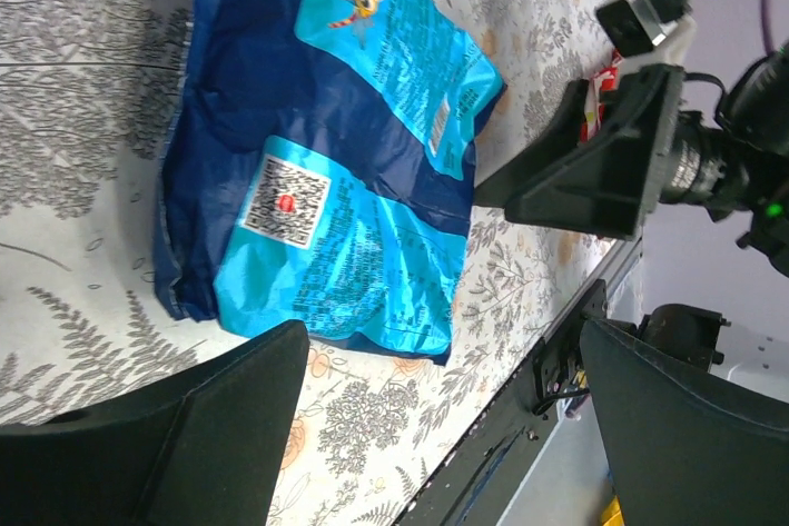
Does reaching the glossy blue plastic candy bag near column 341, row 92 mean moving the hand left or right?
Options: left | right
left
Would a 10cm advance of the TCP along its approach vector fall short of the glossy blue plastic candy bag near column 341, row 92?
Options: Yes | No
No
